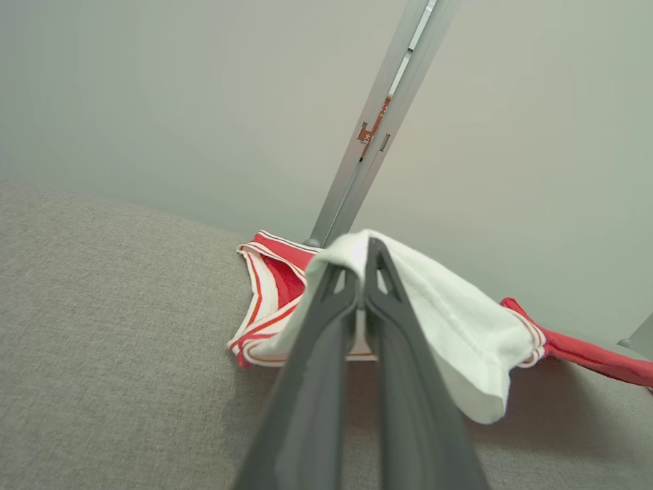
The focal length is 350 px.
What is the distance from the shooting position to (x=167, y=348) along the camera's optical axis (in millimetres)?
239

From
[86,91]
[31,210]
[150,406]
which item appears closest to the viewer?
[150,406]

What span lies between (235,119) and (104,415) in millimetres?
537

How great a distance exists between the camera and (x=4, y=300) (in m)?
0.23

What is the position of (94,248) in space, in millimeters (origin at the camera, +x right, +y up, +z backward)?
(-193, -3, -300)

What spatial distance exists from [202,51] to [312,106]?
0.20m

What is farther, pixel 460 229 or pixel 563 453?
pixel 460 229

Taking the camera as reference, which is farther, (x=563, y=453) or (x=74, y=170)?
(x=74, y=170)

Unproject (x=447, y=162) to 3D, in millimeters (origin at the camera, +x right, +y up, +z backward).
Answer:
(246, 168, -680)

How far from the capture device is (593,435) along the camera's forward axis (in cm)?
31.5

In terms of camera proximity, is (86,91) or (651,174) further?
(651,174)

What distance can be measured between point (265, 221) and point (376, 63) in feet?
1.21

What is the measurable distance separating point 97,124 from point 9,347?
1.764ft

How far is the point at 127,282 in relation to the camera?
27.8 centimetres

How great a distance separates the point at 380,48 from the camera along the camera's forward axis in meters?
0.57

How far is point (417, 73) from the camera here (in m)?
0.59

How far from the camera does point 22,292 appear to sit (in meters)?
0.24

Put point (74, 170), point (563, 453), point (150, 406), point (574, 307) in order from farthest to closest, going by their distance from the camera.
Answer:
point (574, 307), point (74, 170), point (563, 453), point (150, 406)

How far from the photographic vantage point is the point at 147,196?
0.68 metres

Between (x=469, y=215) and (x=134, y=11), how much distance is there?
28.22 inches

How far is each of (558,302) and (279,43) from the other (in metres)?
0.91

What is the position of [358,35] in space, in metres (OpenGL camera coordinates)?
(0.055, 0.354, -0.563)

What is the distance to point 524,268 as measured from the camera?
821 mm
